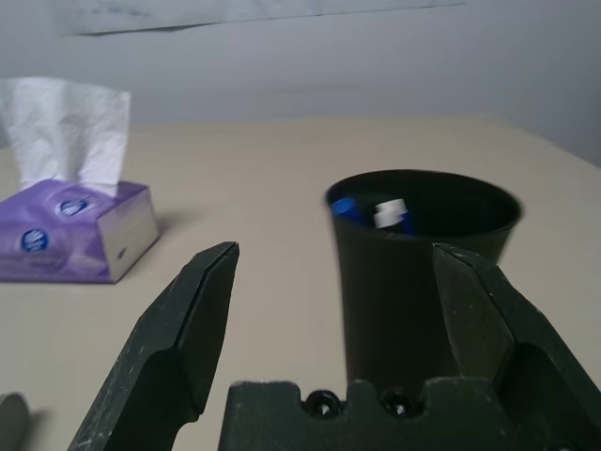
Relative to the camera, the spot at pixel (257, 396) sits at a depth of 7 centimeters.
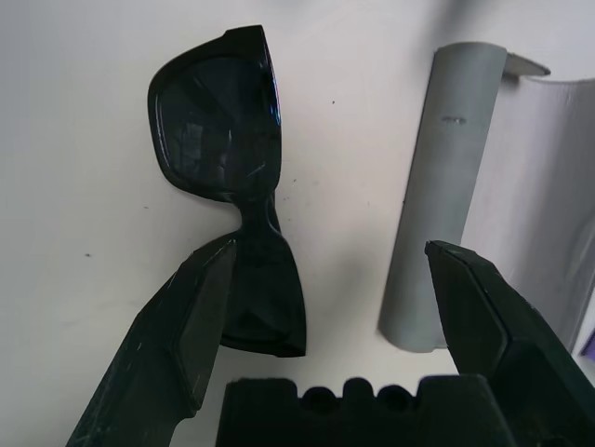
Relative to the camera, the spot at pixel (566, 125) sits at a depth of 20 centimeters.
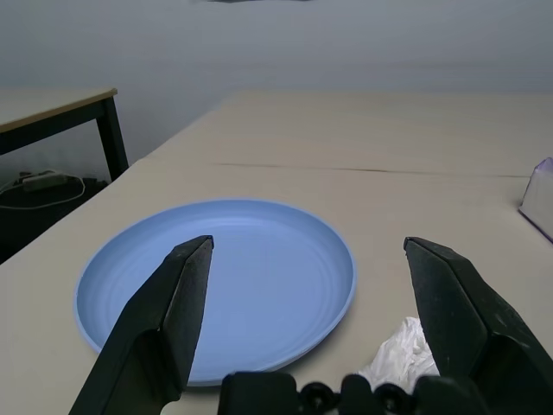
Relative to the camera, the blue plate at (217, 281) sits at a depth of 25 centimeters.
